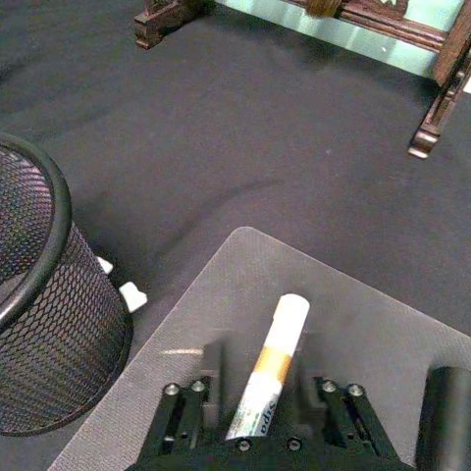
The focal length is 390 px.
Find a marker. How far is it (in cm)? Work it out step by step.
Location: (259, 401)
Edges: (256, 364), (286, 376)
Size in pixels = sqrt((286 - 256)**2 + (376 - 364)**2) = 32 px
Real size ~ 1.4 cm
Depth = focal length * real size / size in pixels = 390 * 1.4 / 32 = 17.1 cm
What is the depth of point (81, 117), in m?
0.288
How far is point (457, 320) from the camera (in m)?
0.199
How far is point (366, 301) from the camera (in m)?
0.204
